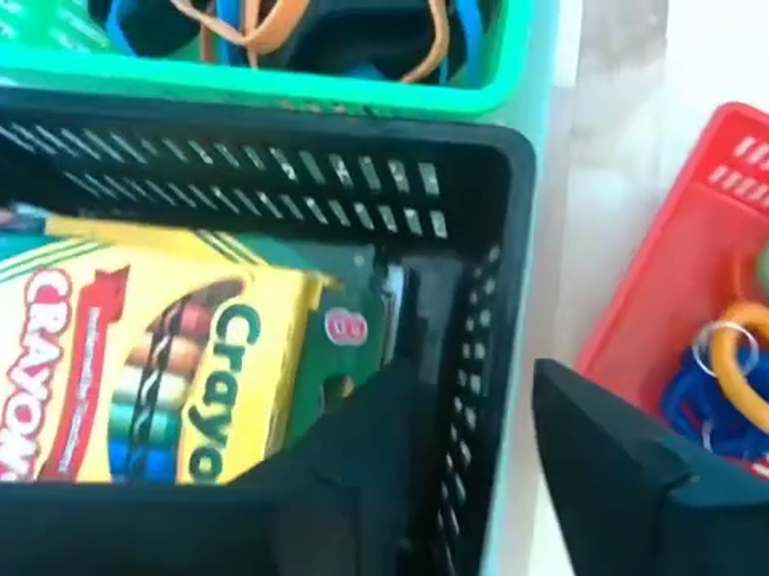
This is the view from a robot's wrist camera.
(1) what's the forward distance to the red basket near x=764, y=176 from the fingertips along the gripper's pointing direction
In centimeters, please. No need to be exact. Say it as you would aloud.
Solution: fifteen centimetres
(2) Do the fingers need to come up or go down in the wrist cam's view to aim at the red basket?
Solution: up
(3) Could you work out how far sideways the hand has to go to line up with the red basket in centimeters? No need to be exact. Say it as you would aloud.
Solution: right: fifteen centimetres
